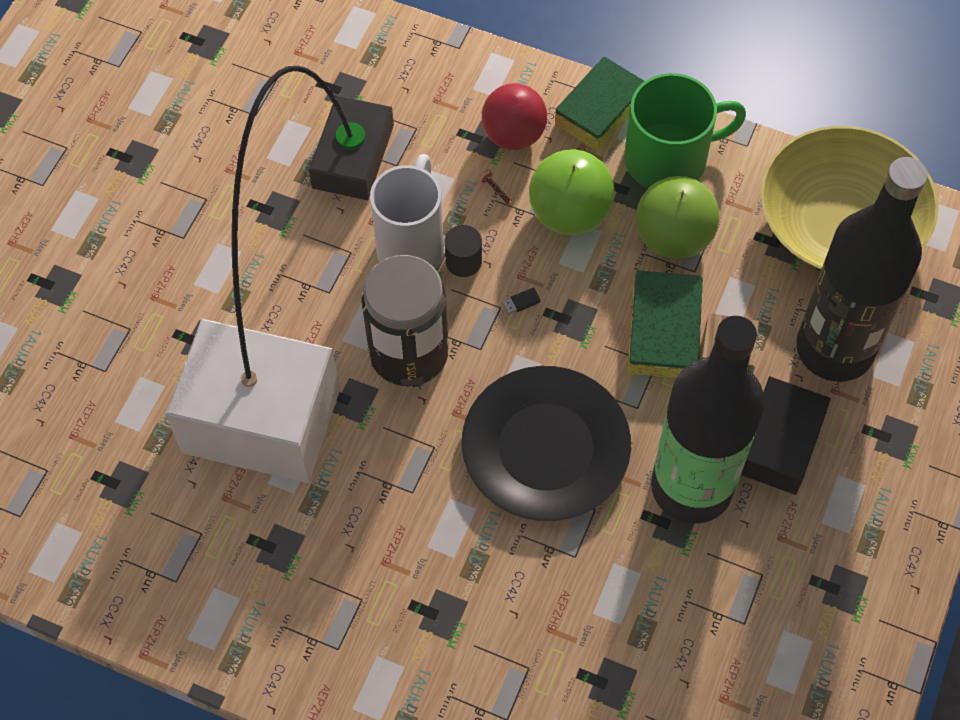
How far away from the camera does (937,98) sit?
2.55 m

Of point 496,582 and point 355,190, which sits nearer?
point 496,582

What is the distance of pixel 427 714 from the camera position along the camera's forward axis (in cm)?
140.1

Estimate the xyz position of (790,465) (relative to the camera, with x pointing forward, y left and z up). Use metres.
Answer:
(1.464, -0.280, -0.095)

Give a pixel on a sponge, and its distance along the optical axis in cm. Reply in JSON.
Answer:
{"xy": [598, 103], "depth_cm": 165.4}

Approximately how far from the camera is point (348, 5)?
5.731 feet

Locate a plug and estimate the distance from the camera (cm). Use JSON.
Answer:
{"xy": [521, 301], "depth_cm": 157.2}

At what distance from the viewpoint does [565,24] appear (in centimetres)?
261.7

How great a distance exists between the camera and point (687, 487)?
55.45 inches

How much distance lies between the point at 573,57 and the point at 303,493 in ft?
4.22

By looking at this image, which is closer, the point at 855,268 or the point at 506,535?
the point at 855,268

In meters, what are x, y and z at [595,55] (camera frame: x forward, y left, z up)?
(2.589, -0.184, 0.485)

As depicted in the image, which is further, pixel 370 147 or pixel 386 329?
pixel 370 147

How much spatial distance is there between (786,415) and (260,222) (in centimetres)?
55.1

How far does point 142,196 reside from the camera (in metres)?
1.64

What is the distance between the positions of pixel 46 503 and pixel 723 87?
56.61 inches

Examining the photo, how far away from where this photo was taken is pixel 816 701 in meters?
1.40

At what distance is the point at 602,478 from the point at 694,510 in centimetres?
9.1

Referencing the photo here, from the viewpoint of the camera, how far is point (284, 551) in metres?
1.47
